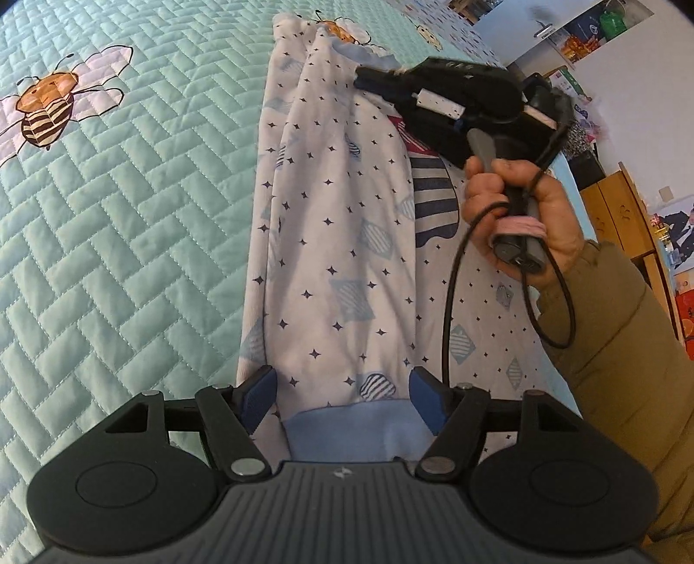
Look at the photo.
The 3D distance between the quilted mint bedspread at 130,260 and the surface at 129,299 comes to 19 mm.
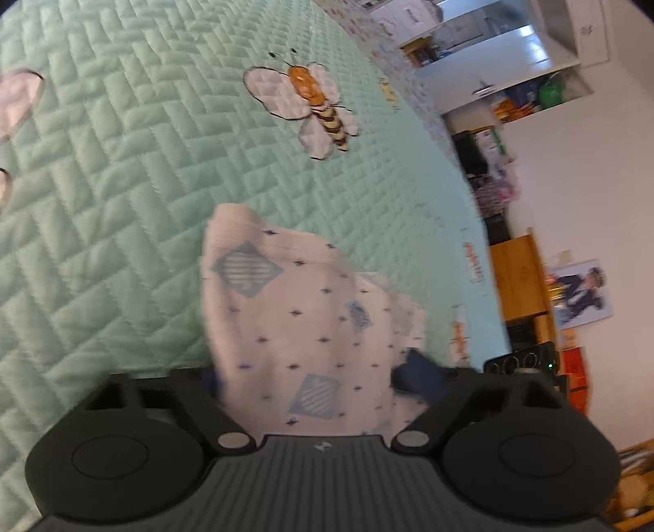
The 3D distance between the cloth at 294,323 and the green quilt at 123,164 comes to 119 mm.
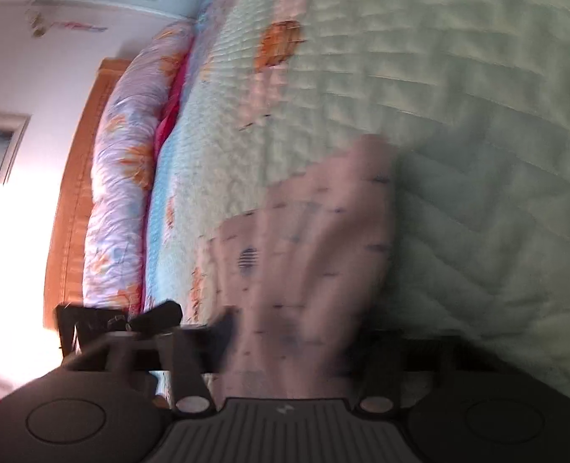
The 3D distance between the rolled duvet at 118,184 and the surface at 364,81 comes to 1077 mm.
